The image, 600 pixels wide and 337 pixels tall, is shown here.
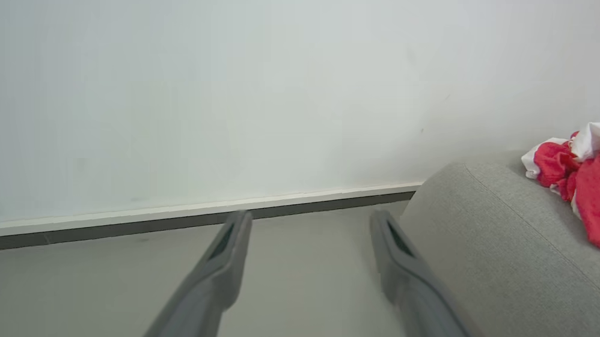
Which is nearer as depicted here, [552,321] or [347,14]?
[552,321]

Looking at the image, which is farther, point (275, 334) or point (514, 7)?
point (514, 7)

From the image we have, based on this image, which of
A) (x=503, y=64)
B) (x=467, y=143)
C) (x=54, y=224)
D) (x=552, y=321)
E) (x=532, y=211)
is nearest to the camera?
(x=552, y=321)

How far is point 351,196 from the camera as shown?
830mm

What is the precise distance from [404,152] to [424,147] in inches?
2.53

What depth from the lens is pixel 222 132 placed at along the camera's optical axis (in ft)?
1.950

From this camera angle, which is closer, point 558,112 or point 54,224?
point 54,224

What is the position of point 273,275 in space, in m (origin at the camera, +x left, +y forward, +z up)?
(0.060, 0.642, -0.241)

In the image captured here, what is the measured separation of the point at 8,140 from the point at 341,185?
689 millimetres

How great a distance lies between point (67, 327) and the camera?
0.481 meters

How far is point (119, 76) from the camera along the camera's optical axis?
0.478 meters

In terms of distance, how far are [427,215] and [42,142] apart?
698 mm

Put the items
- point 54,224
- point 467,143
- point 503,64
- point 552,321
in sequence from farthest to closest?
1. point 467,143
2. point 503,64
3. point 54,224
4. point 552,321

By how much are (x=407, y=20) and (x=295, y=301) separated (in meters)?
0.608

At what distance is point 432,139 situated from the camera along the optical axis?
81.3cm

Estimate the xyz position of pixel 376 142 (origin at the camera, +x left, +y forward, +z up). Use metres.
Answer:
(-0.193, 0.752, 0.065)

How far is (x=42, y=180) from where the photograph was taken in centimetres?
52.8

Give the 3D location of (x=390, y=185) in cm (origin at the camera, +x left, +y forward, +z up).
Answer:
(-27.3, 88.0, -5.3)

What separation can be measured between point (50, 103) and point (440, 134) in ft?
2.800

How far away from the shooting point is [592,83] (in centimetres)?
89.5

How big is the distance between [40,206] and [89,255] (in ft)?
0.437

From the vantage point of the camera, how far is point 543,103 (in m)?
0.870

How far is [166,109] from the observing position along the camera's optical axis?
0.532 m
